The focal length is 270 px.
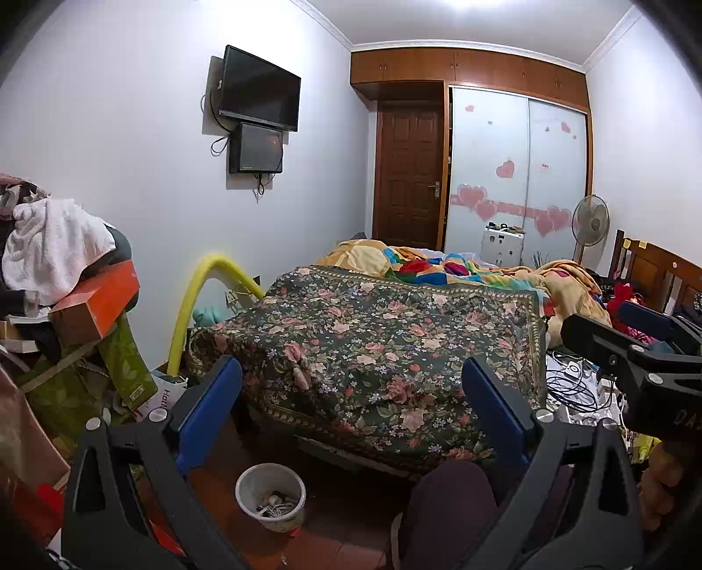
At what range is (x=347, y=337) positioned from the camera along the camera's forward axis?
2.417 ft

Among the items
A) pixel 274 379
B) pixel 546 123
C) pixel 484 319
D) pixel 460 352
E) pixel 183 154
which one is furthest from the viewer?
pixel 546 123

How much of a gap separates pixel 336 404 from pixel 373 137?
3.174 m

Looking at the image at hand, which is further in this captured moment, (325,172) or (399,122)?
(399,122)

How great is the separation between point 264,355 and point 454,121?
2516 millimetres

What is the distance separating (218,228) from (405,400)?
1.244m

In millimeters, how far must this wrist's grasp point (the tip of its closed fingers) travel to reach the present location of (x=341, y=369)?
503

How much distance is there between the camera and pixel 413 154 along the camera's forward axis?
9.398 feet

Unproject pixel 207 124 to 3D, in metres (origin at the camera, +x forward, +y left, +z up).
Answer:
(1.035, 0.723, 0.793)

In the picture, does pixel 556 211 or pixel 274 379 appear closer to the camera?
pixel 274 379

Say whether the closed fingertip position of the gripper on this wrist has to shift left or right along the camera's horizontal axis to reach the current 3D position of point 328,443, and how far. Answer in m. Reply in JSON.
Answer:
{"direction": "left", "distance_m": 0.055}

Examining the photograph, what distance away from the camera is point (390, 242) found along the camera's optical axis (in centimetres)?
331.9

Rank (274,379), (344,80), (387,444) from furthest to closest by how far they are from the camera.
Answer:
1. (344,80)
2. (274,379)
3. (387,444)

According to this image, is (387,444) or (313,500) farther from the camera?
(313,500)

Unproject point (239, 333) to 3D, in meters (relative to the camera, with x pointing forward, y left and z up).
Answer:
(0.674, 0.303, -0.137)

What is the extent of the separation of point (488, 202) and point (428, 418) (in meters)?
2.247

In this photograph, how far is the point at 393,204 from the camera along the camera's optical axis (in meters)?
3.160

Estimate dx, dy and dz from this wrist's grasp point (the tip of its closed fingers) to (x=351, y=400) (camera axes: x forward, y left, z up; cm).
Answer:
(42.8, 0.1, -22.6)

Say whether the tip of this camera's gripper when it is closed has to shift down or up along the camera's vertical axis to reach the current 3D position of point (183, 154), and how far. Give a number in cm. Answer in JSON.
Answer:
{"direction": "up", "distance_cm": 63.0}

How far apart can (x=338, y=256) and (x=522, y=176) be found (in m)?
2.008

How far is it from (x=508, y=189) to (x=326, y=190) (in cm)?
168.7

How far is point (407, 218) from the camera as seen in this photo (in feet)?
10.299

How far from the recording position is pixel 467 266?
135.1cm

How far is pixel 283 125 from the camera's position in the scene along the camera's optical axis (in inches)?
57.24

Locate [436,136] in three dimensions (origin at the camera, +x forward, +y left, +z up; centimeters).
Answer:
(267.9, -97.9, 168.8)

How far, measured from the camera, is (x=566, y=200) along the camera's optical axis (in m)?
1.848

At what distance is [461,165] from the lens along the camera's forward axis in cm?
218.1
